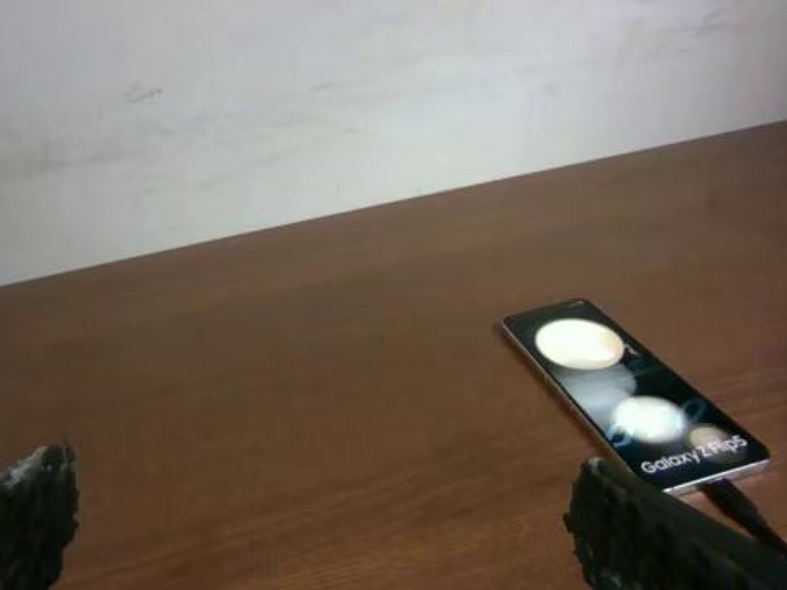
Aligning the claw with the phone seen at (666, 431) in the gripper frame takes 185 mm right and 125 mm down.
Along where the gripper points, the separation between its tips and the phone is 160 mm.
